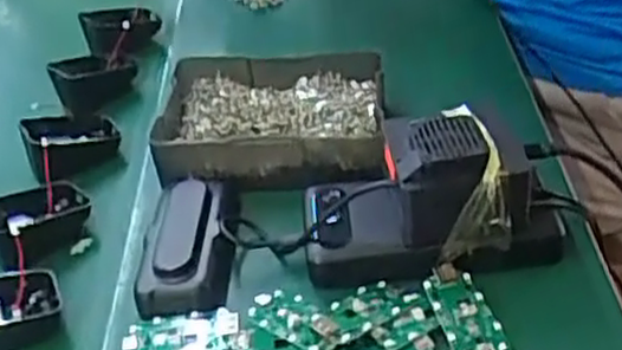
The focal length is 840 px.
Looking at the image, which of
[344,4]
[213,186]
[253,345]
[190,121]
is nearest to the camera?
[253,345]

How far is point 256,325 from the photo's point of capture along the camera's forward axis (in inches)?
19.00

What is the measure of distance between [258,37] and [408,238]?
1.227 feet

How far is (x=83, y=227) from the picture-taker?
1.895 ft

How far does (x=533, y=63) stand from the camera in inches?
32.26

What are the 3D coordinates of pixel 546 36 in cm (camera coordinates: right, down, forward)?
(22.7, -13.4, 78.9)

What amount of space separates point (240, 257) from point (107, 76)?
0.843ft

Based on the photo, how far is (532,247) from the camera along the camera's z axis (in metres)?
0.497

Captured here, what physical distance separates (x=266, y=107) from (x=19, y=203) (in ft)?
0.605

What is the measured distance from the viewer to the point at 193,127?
2.059 ft

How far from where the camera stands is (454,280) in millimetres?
485

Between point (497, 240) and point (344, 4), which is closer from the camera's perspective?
point (497, 240)

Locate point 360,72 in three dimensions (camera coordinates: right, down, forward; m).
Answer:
(0.038, -0.079, 0.645)

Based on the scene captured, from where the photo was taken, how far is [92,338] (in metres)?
0.531

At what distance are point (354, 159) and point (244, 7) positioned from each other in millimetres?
297

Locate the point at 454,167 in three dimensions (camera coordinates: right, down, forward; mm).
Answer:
(80, -4, 464)

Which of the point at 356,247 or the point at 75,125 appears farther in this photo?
the point at 75,125

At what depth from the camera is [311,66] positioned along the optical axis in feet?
2.124

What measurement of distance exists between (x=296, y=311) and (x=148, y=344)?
8.5 cm

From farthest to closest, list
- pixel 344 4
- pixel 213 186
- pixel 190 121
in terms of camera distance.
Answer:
pixel 344 4, pixel 190 121, pixel 213 186

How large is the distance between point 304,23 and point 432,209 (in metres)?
0.400

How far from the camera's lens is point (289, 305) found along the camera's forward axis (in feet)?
1.619

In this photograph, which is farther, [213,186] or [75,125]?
[75,125]
